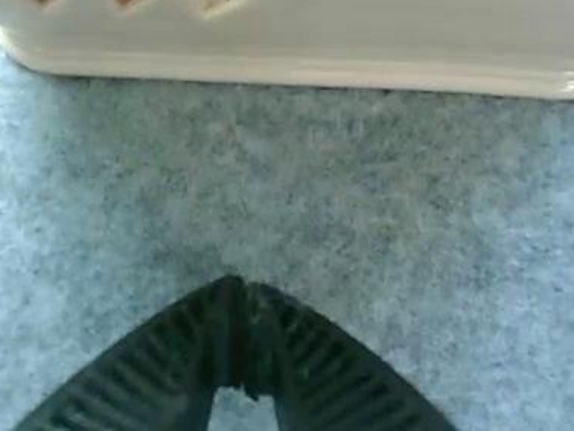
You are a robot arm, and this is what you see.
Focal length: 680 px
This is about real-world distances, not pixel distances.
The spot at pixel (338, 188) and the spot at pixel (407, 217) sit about 0.016m from each other.
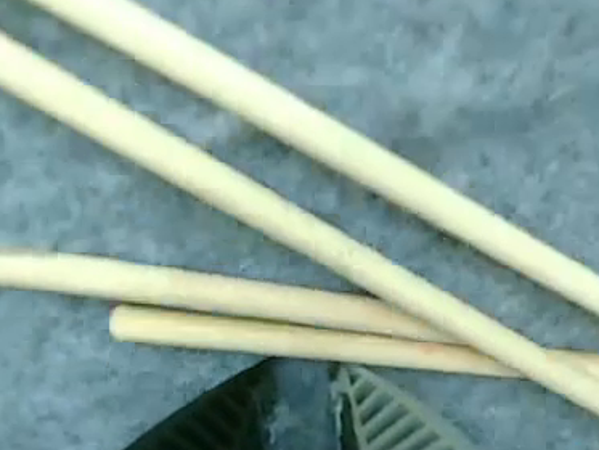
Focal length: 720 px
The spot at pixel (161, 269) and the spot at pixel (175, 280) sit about 0.003m from each other.
